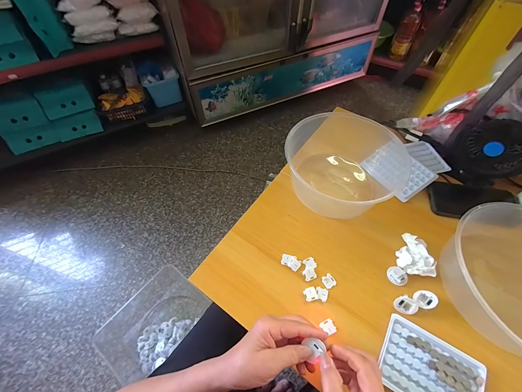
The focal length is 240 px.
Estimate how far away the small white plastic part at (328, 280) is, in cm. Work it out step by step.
Edges: (323, 276), (331, 288)
Actual span ≈ 2.5 cm
Apparent span = sqrt((331 - 323)^2 + (288 - 276)^2) = 14 px
Depth = focal length * actual span / apparent span = 240 * 2.5 / 14 = 42.9 cm
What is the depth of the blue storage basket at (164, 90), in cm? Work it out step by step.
Edges: (143, 86), (178, 75)
Actual span ≈ 20.4 cm
Apparent span = sqrt((178 - 143)^2 + (86 - 75)^2) = 37 px
Depth = focal length * actual span / apparent span = 240 * 20.4 / 37 = 132.3 cm
